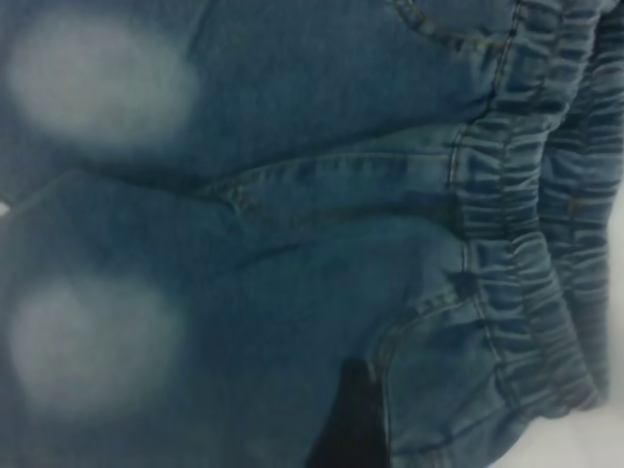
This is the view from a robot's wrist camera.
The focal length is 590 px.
What is the distance between the camera and point (593, 230)? Report lengths in m. No need to be exact. Answer: 0.32 m
Depth estimate for point (558, 427), please. Report lengths in m. No need to be exact. Answer: 0.33 m
Quick one: depth of point (601, 60)? Report lengths in m. No need to be exact. Answer: 0.32 m
From the camera, how far is point (476, 360)? Report lengths in m. No need to be exact. Answer: 0.33 m
Estimate the distance that separates point (576, 323) and point (575, 373). Report lengths in m. No need to be exact. Answer: 0.03 m
